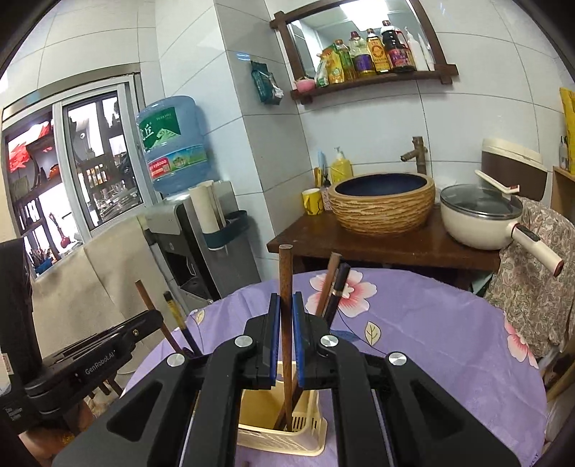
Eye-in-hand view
1. Seen from the camera, which is farther off, the spot at pixel (193, 183) or the spot at pixel (377, 257)?
The spot at pixel (193, 183)
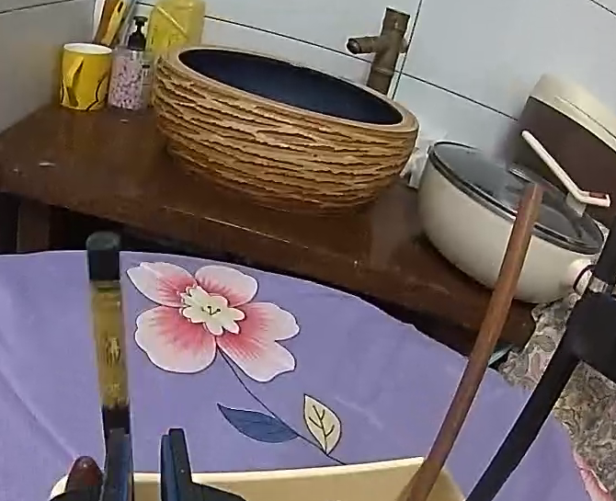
2. Seen from the camera, which is farther off, the spot at pixel (211, 380) or the spot at pixel (178, 161)?
The spot at pixel (178, 161)
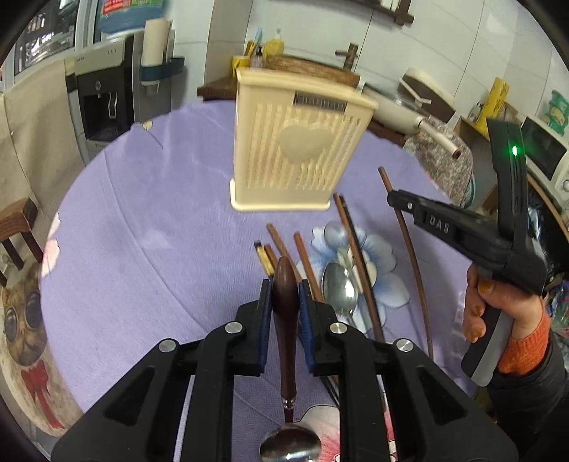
3. Seen from the camera, which is farther off, the spot at pixel (352, 117) or the spot at pixel (309, 203)?
The spot at pixel (309, 203)
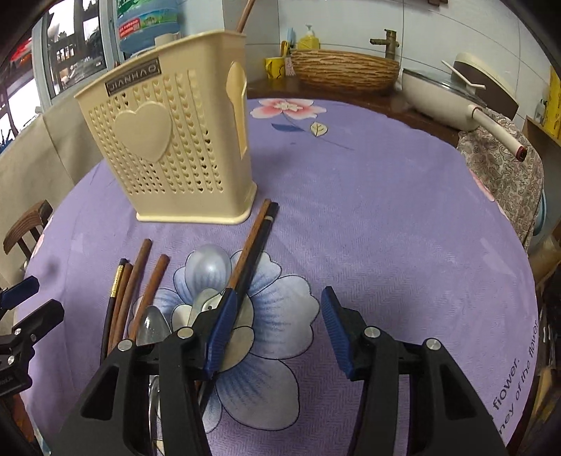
4. Seen from the camera, which is farther off, the spot at pixel (284, 194) or the spot at pixel (335, 382)?
The spot at pixel (284, 194)
